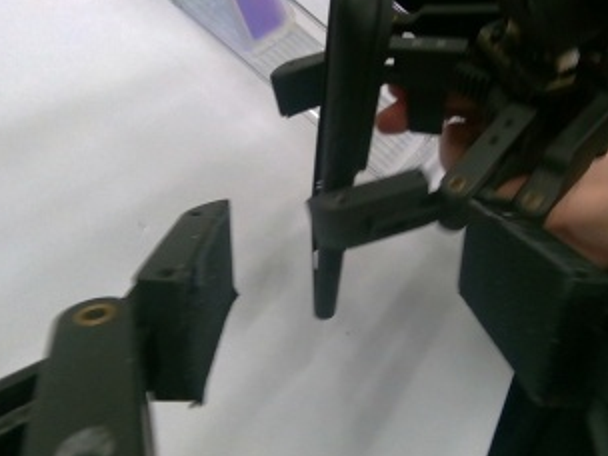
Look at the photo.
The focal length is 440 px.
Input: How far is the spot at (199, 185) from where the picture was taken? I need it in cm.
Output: 28.3 centimetres.
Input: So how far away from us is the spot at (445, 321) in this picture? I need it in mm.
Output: 308 millimetres.
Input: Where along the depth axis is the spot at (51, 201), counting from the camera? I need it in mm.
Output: 240 millimetres.
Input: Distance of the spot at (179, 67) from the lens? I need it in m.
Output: 0.328 metres.
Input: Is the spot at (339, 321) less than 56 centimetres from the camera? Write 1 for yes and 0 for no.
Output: 1
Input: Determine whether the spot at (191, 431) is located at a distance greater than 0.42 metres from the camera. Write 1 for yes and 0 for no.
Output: 0
